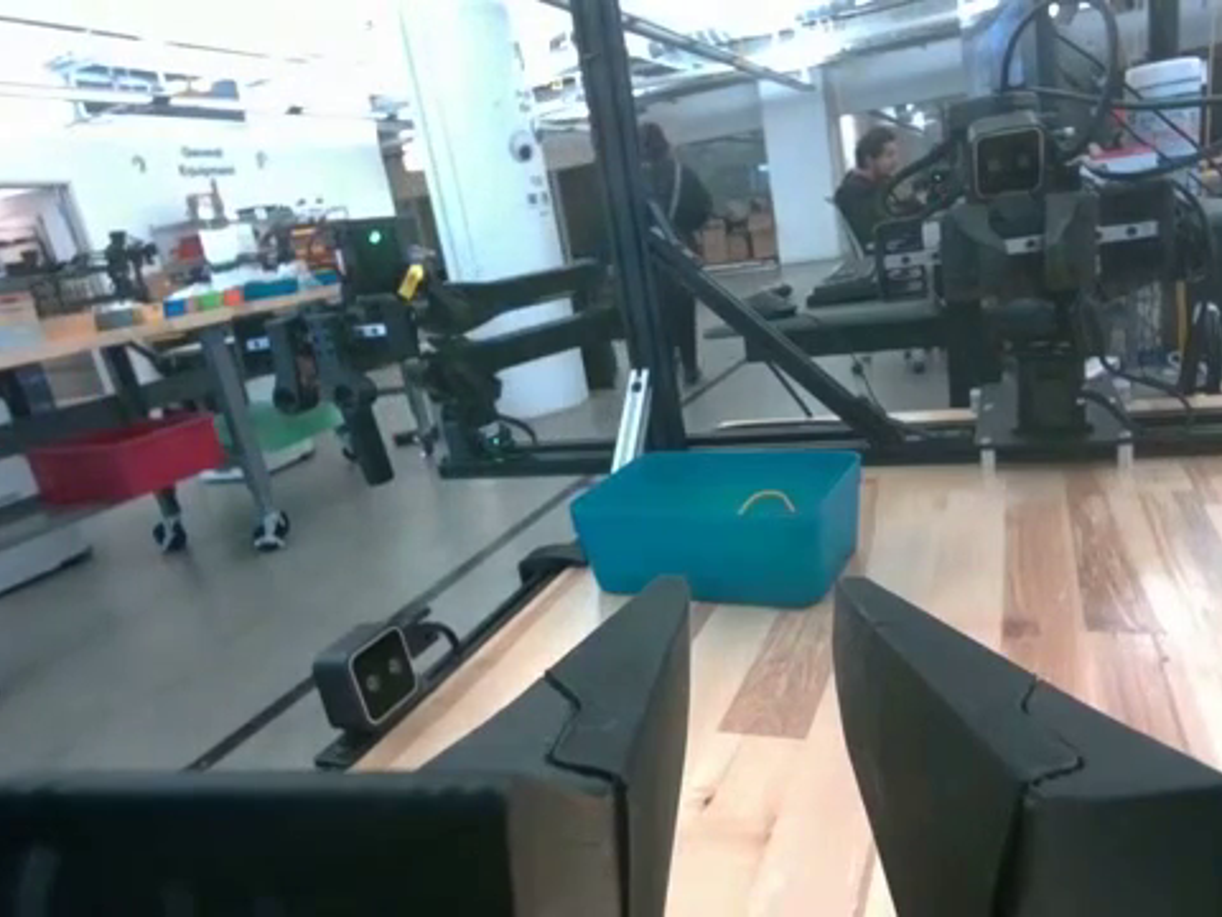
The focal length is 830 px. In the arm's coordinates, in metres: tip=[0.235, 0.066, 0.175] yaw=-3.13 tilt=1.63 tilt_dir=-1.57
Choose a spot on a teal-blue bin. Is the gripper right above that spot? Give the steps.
Teal-blue bin: pixel (668, 520)
Spot straight below the gripper: below the picture
Error right in the picture: about -0.038 m
Error up in the picture: about 0.399 m
Picture right, in the arm's axes = (cos(yaw), sin(yaw)) = (cos(-3.13), sin(-3.13)) = (-1.000, -0.012)
Picture up, in the arm's axes = (-sin(yaw), cos(yaw)) = (0.012, -1.000)
Move = error right * picture right + error up * picture up = -0.038 * (-1.000, -0.012) + 0.399 * (0.012, -1.000) = (0.043, -0.399) m
New position = tip + move = (0.235, 0.066) + (0.043, -0.399) = (0.278, -0.333) m
Length of the move = sqrt(0.043^2 + (-0.399)^2) = 0.401 m
Lined up (within 0.02 m)? 0.401 >= 0.02, so no
